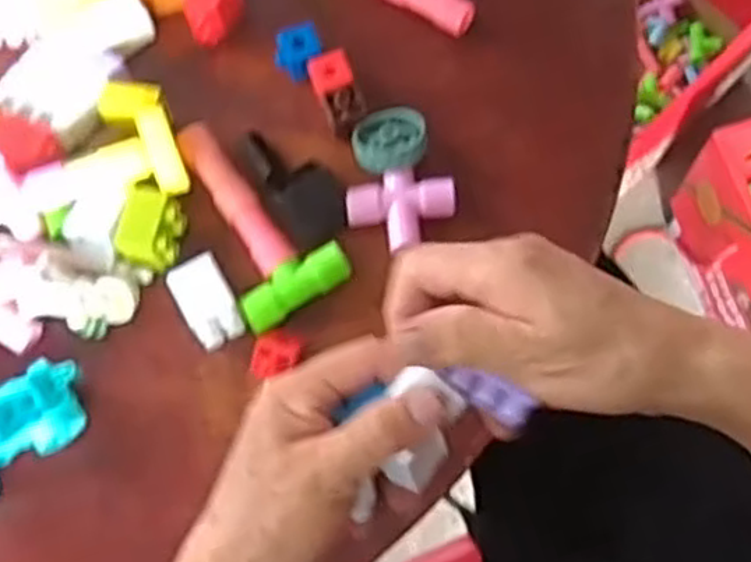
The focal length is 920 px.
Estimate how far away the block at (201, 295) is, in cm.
45.6
